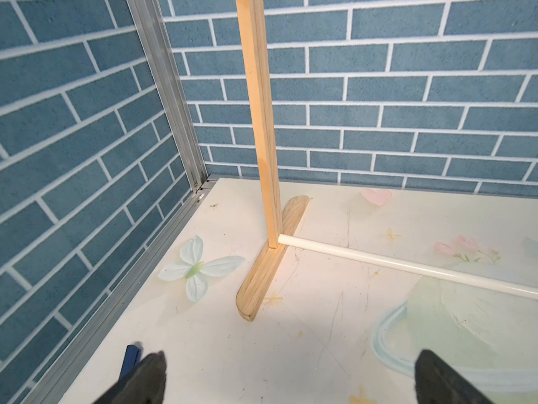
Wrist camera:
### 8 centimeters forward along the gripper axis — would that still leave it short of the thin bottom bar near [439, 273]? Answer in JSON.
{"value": true}

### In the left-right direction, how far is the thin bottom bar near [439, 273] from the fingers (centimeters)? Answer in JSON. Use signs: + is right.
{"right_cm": 19.2}

